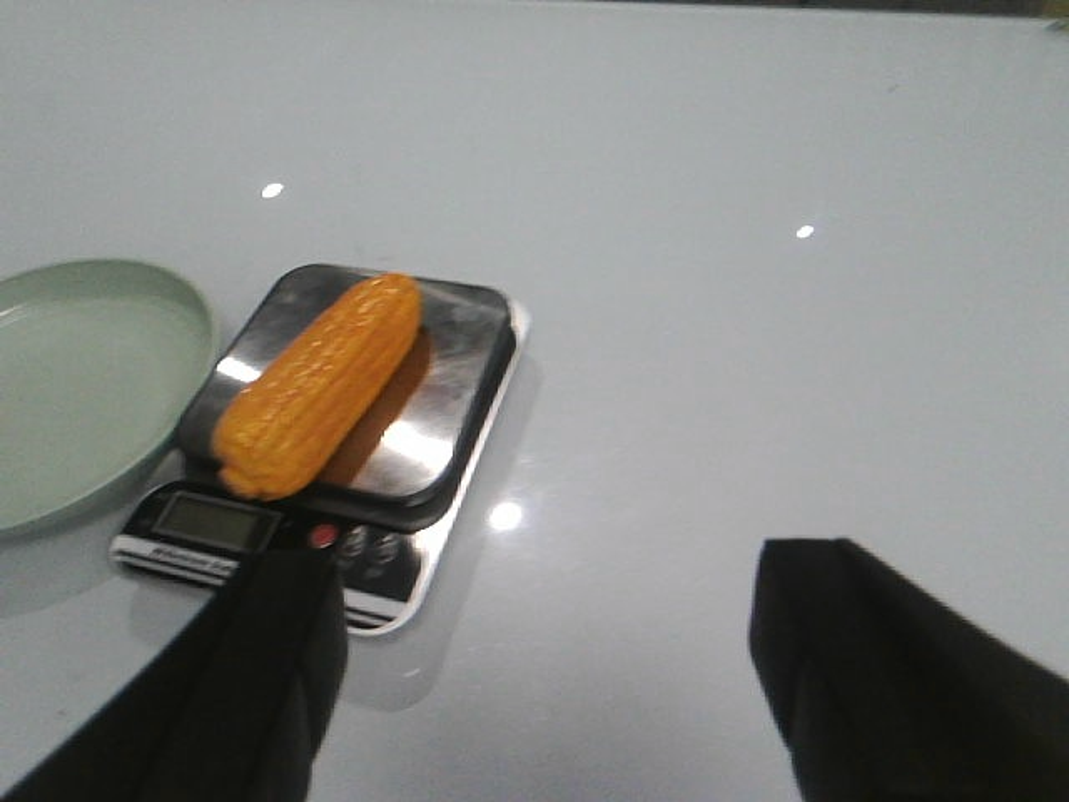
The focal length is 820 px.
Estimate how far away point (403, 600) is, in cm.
33.6
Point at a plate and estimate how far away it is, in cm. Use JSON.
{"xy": [109, 341], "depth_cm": 47.8}
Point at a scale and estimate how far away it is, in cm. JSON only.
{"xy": [385, 500], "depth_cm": 35.6}
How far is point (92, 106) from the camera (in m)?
0.689
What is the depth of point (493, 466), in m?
0.407
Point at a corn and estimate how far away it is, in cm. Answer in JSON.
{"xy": [276, 435], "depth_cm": 33.4}
